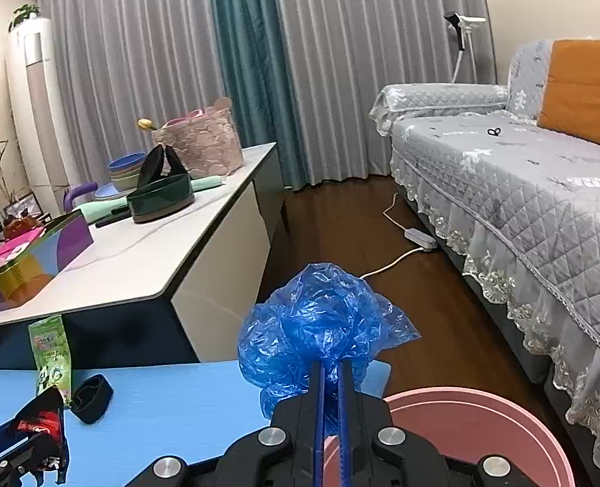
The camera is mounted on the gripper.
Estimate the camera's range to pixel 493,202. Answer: 592 mm
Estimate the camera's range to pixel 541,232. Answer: 427 mm
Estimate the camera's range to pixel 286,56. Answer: 1838 mm
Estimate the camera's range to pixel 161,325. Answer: 355 mm
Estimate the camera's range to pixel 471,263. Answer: 683 mm
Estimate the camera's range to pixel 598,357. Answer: 281 mm
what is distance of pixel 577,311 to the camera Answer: 338 mm
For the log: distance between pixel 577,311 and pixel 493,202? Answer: 307 mm
